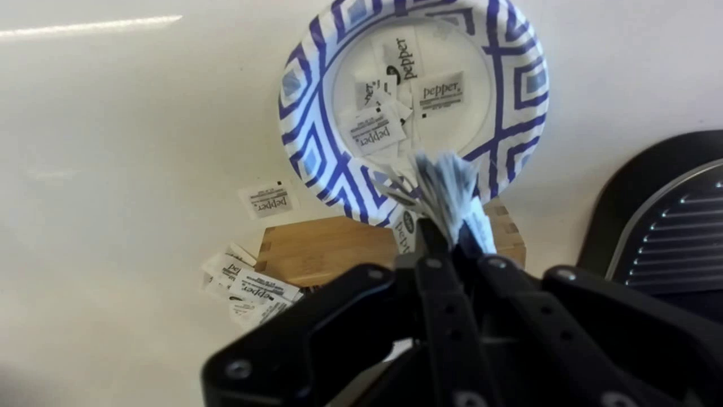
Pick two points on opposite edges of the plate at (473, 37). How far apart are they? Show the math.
Actual size ~ 14.8 cm
Edges: (279, 113), (545, 113)
Size in the image = 545 - 279 = 266 px
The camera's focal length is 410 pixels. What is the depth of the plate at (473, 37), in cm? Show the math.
Distance = focal length * actual size / size in the image = 410 * 14.8 / 266 = 22.8 cm
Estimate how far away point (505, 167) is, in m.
0.255
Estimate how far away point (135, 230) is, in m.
0.310
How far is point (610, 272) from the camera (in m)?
0.304
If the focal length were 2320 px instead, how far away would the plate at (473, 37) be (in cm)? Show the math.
Distance = focal length * actual size / size in the image = 2320 * 14.8 / 266 = 129.1 cm
